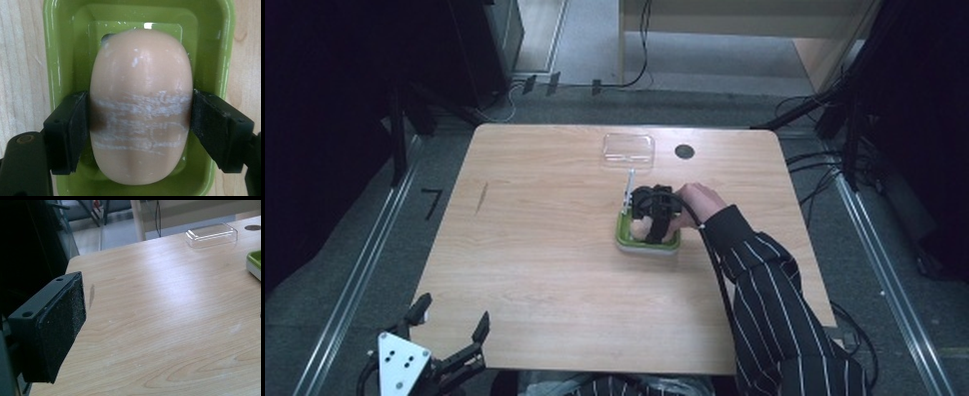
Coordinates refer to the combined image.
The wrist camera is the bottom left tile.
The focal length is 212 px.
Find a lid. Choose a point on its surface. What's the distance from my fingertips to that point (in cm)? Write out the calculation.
Where the fingertips would meet: at (170, 293), depth ≈ 11.4 cm
Lid: at (212, 235), depth ≈ 57.1 cm
Forward = object depth - fingertip depth = 57.1 - 11.4 = 45.7 cm
Right of the fingertips ≈ 15.2 cm
Down from the fingertips ≈ -12.5 cm
Straight-line distance = sqrt(forward^2 + right^2 + down^2) = sqrt(45.7^2 + 15.2^2 + (-12.5)^2) = 49.8 cm
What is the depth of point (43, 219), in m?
1.262
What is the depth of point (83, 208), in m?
2.647
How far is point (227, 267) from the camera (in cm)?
45.1
